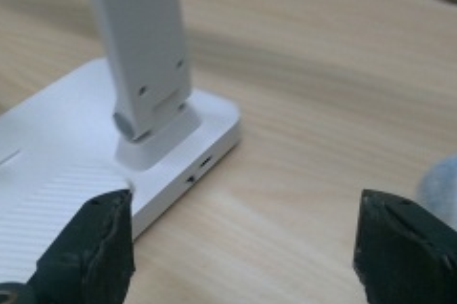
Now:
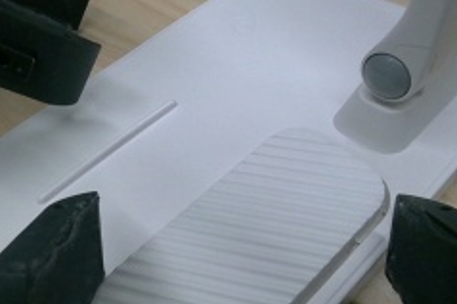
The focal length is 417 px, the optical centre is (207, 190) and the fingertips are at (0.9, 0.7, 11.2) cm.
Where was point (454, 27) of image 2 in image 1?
[139, 99]
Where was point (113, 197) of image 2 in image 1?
out of view
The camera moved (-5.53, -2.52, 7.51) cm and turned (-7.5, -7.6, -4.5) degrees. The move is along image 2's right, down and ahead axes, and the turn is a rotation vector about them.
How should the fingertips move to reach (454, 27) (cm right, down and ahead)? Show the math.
In image 1: (139, 99)
Lens distortion: small
Corrected for the turn = (139, 99) rotated by (7.5, 7.6, 4.5) degrees = (203, 38)
Parallax in x = 203 - 454 = -251 px
Pixels from centre = 203 - 207 = -4 px
Depth = (focal length · move right - pixels from centre · move ahead) / parallax = (417 · (-5.53) - (-4) · 7.51) / (-251) = (-2306.01 - (-30.04)) / (-251) = -2275.97 / (-251) = 9.1 cm
Right of the camera = (x - centre x) · depth / focal length = (454 - 207) · 9.1 / 417 = 5.4 cm
Down from the camera = (y - centre y) · depth / focal length = (27 - 190) · 9.1 / 417 = -3.6 cm
Offset = (right, down, depth) - fingertips = (5.4, -3.6, 9.1) - (0.9, 0.7, 11.2) = (4.5, -4.3, -2.1) cm
Would closing now pinch that exact spot? no
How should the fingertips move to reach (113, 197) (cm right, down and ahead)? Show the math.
In image 1: out of view, so can't triangulate
Estimated depth ≈ 12.5 cm
Right of the camera = (x - centre x) · depth / focal length = (113 - 207) · 12.5 / 417 = -2.8 cm
Down from the camera = (y - centre y) · depth / focal length = (197 - 190) · 12.5 / 417 = 0.2 cm
Offset = (right, down, depth) - fingertips = (-2.8, 0.2, 12.5) - (0.9, 0.7, 11.2) = (-3.7, -0.5, 1.3) cm
Would closing now pinch that exact spot? maybe
